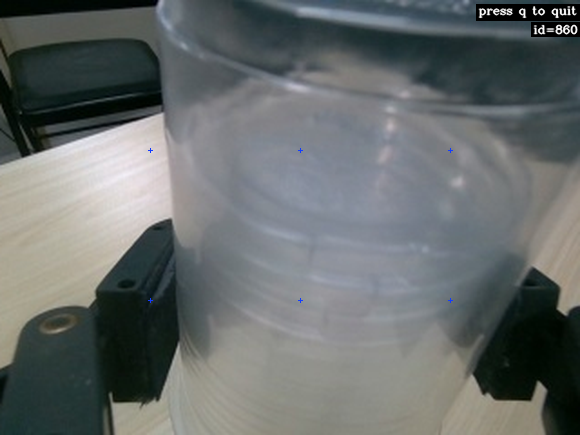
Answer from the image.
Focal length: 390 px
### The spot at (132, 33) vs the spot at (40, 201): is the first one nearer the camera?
Nope.

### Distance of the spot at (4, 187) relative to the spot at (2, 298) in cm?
12.1

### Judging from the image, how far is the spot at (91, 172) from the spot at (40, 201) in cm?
4.9

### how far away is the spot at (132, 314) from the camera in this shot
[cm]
6.8

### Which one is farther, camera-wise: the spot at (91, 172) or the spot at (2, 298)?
spot at (91, 172)

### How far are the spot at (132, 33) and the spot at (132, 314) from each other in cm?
149.3

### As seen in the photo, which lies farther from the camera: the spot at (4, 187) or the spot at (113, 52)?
spot at (113, 52)

